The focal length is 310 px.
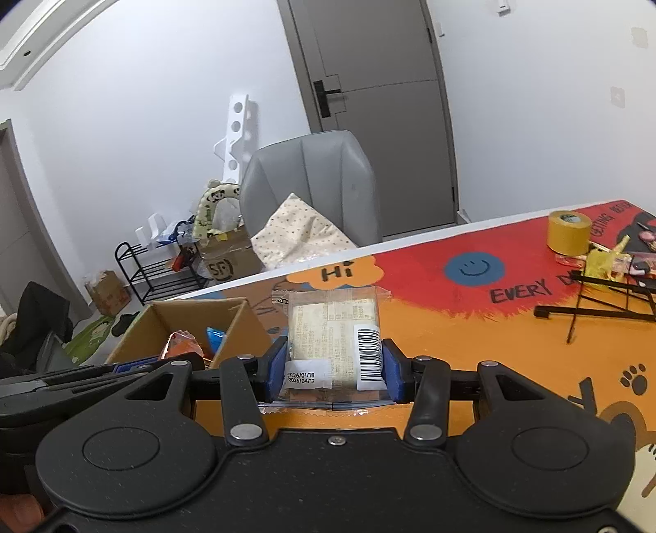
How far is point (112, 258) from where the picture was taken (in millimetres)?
2047

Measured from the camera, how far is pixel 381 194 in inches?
77.29

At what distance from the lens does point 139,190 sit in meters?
1.800

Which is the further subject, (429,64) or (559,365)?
(429,64)

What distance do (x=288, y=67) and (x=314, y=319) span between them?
6.083 ft

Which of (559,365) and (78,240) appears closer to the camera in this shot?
(559,365)

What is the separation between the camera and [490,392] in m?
0.072

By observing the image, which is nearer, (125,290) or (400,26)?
(400,26)

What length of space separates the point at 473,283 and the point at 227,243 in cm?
155.3

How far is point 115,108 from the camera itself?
4.823 ft

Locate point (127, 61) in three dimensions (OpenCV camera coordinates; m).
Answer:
(-1.400, -1.401, 1.310)

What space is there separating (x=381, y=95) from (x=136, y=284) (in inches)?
90.35

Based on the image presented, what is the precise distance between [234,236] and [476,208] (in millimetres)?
1447

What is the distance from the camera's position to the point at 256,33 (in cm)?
137.1

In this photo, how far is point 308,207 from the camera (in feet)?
3.323

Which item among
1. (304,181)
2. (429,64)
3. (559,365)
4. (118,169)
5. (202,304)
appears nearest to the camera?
(559,365)

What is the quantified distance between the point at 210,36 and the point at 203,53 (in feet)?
0.395

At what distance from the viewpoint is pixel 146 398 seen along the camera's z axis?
0.072 meters

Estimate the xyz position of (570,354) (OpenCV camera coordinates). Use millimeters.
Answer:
(258, 93, 256)

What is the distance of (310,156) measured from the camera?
1.009 m

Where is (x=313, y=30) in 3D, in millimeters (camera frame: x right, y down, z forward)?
(-138, -1406, 1386)

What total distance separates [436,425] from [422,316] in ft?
1.073

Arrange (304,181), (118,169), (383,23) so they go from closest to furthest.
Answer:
(304,181), (383,23), (118,169)
